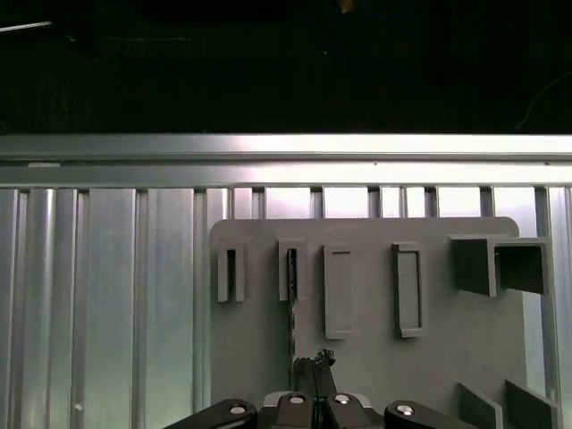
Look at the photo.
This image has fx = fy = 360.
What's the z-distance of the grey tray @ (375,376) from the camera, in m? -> The distance from the camera to the grey tray @ (375,376) comes out to 0.23 m.
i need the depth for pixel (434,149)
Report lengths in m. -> The depth at pixel (434,149) is 0.24 m.
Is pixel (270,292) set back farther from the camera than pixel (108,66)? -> No.
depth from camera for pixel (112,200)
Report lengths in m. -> Along the camera's viewing axis, pixel (112,200) is 0.24 m out.
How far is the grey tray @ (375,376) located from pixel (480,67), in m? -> The Euclidean distance from the grey tray @ (375,376) to pixel (480,67) measures 1.15 m.
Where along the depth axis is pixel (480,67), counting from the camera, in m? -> Pixel (480,67) has a depth from the camera of 1.07 m.
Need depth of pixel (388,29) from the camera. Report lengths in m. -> Along the camera's viewing axis, pixel (388,29) is 1.07 m out.
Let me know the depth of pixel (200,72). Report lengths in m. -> The depth of pixel (200,72) is 1.02 m.
